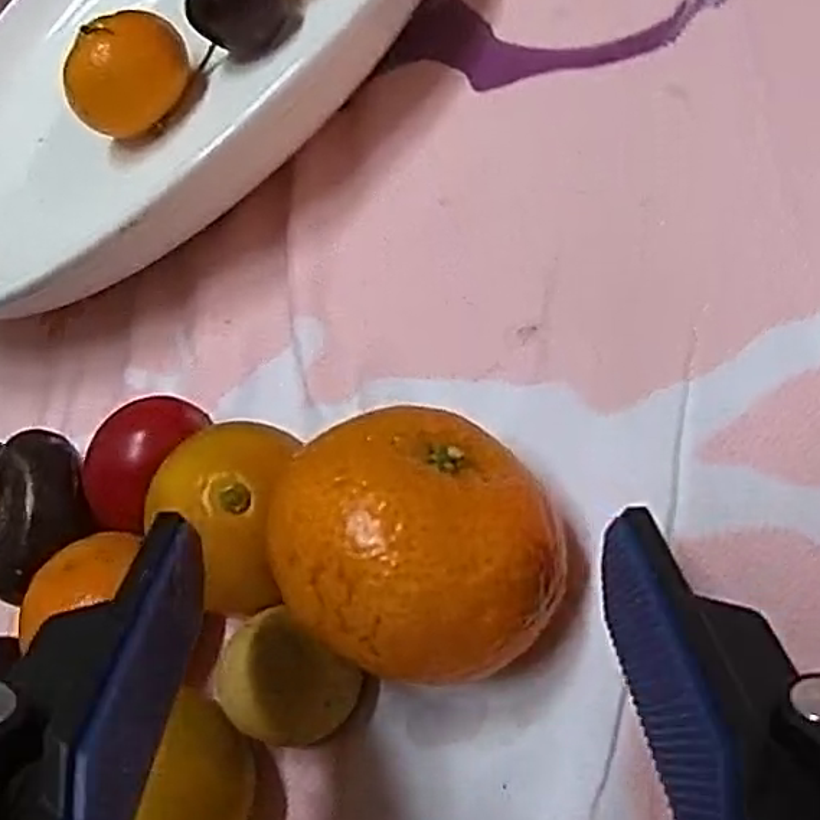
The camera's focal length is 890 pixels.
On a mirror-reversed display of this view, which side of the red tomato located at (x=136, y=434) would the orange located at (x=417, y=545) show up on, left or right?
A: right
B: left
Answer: B
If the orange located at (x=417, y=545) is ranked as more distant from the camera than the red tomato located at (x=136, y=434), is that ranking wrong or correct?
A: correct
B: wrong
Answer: B
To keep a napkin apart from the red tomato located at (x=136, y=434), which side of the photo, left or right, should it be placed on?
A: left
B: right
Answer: B
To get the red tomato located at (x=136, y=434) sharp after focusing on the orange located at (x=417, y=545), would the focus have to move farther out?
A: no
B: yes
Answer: B
